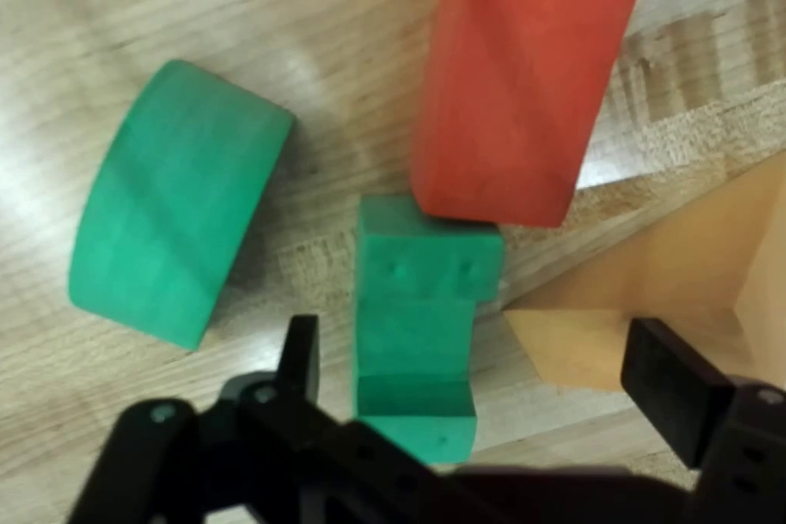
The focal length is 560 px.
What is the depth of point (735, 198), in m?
0.170
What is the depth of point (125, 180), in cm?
13.4
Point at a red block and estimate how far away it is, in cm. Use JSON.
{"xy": [524, 52], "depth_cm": 12.5}
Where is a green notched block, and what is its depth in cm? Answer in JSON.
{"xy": [429, 258], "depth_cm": 14.7}
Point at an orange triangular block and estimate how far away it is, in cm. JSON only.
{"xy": [711, 272], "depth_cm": 15.2}
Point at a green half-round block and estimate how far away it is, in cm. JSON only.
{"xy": [195, 150], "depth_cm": 13.9}
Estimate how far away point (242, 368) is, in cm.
19.9
